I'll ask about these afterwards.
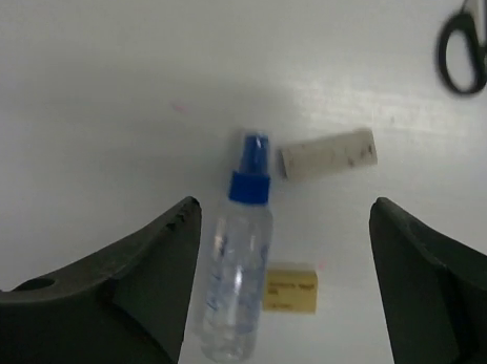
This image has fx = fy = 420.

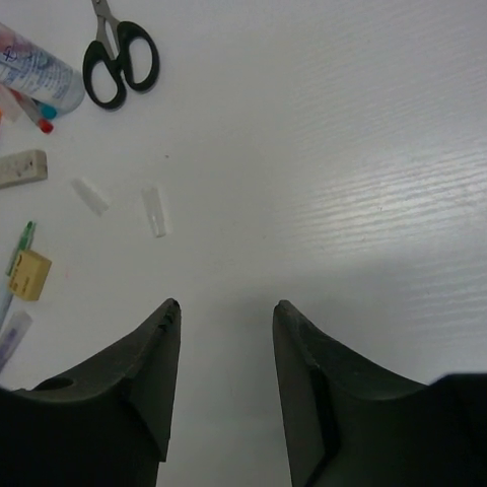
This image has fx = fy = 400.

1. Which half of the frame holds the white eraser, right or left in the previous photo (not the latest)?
Right.
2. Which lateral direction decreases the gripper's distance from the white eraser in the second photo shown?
Left.
